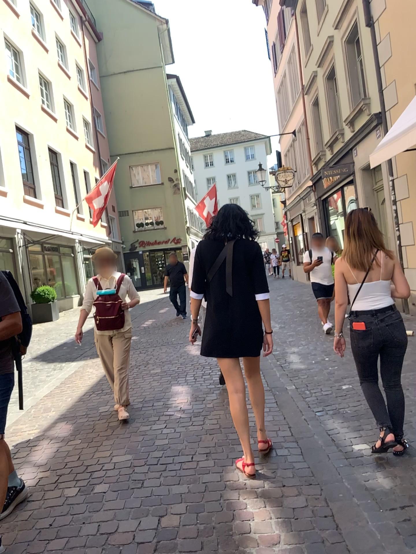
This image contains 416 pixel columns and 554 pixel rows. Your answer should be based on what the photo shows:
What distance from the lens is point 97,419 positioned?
4133 mm

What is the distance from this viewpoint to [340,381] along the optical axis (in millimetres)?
4652

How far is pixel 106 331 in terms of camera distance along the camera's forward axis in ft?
13.8

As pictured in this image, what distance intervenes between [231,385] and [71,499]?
3.78 feet

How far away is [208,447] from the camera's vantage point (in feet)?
10.8

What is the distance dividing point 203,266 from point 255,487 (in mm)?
1360

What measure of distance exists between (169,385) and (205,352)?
2.24 meters

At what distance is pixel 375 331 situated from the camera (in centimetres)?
287

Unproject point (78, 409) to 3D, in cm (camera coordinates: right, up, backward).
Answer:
(-128, -131, -453)

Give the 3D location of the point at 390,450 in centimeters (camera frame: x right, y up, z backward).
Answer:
(111, -108, -285)

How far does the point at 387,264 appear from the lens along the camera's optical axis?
2859mm

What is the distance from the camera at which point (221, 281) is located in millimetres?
2877

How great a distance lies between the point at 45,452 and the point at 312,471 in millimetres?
1981

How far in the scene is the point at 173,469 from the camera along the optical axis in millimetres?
2982

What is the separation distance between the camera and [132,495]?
106 inches

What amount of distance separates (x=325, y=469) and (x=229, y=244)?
59.0 inches

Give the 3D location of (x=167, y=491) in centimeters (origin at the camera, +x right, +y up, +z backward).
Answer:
(-24, -126, -271)

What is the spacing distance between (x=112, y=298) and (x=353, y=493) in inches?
101
